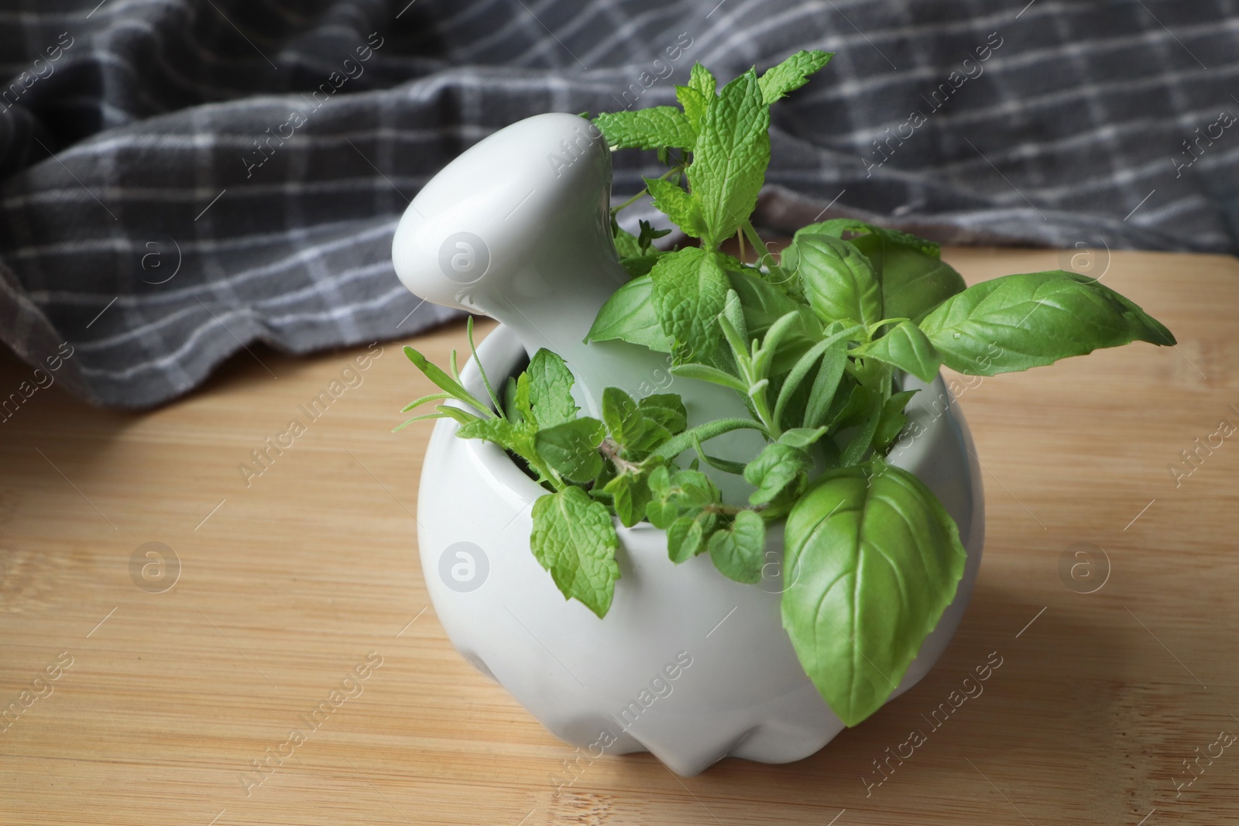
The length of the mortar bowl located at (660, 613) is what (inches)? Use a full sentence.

The length of the mortar bowl located at (660, 613) is about 4.2 inches.

